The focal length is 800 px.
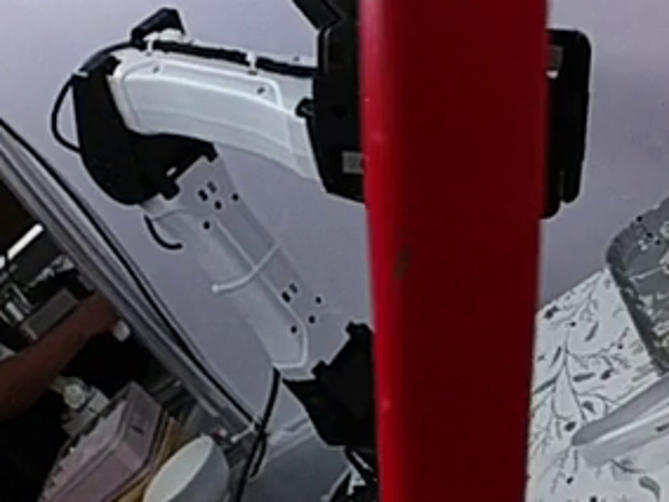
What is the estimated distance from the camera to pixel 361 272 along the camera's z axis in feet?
2.928

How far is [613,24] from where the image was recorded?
0.741 metres

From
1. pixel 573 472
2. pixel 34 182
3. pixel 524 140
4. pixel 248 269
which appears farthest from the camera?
pixel 34 182

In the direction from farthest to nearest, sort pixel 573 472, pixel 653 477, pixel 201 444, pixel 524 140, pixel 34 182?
pixel 201 444
pixel 34 182
pixel 573 472
pixel 653 477
pixel 524 140

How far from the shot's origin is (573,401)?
2.082 feet

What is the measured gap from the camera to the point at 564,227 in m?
0.833

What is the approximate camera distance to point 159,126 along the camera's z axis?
0.529 metres

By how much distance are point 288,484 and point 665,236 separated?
479 mm

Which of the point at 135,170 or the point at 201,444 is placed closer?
the point at 135,170

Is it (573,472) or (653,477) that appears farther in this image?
(573,472)

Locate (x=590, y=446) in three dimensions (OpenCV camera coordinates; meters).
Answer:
(0.169, 0.133, 0.510)

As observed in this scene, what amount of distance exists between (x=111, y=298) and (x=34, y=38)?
0.313 meters

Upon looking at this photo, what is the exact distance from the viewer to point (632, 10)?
2.400ft

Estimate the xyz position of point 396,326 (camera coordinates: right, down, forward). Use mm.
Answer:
(4, 5, 56)

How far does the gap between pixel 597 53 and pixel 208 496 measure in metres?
0.652

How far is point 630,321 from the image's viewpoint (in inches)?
26.24

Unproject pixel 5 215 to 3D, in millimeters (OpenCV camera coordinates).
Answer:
(-455, -45, 1049)

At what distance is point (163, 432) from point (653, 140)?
75.8cm

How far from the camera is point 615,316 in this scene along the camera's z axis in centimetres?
69.3

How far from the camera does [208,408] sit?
986mm

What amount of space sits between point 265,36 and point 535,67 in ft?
2.573

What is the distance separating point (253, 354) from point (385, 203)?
36.34 inches

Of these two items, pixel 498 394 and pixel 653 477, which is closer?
pixel 498 394
